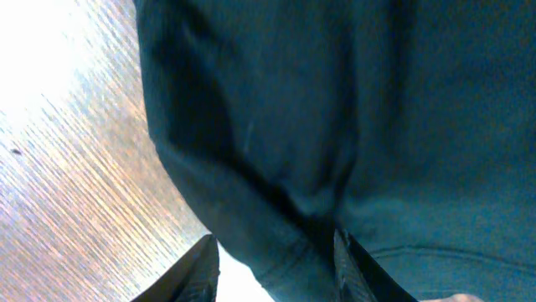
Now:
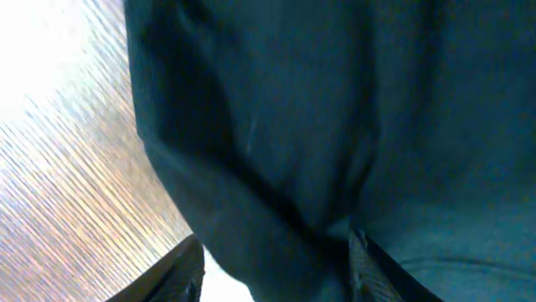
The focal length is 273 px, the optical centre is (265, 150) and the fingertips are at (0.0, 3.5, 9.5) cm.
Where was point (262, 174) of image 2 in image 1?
[258, 171]
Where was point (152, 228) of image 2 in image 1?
[159, 220]
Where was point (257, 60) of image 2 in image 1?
[256, 70]
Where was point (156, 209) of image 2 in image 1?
[163, 202]
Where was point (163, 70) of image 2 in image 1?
[171, 79]
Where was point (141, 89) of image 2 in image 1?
[152, 97]
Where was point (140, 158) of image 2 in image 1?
[149, 157]
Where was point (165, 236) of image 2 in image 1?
[171, 227]
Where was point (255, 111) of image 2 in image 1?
[252, 116]
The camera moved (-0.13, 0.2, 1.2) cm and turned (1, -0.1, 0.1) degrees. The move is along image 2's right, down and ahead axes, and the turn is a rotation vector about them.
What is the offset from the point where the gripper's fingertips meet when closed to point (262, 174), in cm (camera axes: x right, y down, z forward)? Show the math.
Match in image 1: (258, 171)
Lens distortion: small
Without the rotation = (258, 171) rotated by (-1, 0.1, -0.1) degrees = (259, 176)
Disparity in x = 259 − 262 = -3 px, too small to triangulate
Estimated depth ≈ 10.1 cm
Right of the camera = (x − centre x) × depth / focal length = (262 − 265) × 10.1 / 273 = -0.1 cm
Down from the camera = (y − centre y) × depth / focal length = (174 − 150) × 10.1 / 273 = 0.9 cm
Offset = (right, down, depth) − fingertips = (-0.1, 0.9, 10.1) − (0.0, 3.5, 9.5) = (-0.1, -2.6, 0.6) cm
Would the fingertips close on that exact spot? no
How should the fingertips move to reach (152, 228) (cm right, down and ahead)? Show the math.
Match in image 1: (159, 220)
Lens distortion: small
Without the rotation = (159, 220) rotated by (-1, 0.1, -0.1) degrees = (159, 225)
Disparity in x = 159 − 152 = 7 px, too small to triangulate
Estimated depth ≈ 11.0 cm
Right of the camera = (x − centre x) × depth / focal length = (152 − 265) × 11.0 / 273 = -4.6 cm
Down from the camera = (y − centre y) × depth / focal length = (228 − 150) × 11.0 / 273 = 3.1 cm
Offset = (right, down, depth) − fingertips = (-4.6, 3.1, 11.0) − (0.0, 3.5, 9.5) = (-4.6, -0.4, 1.5) cm
Would the fingertips close on that exact spot? maybe
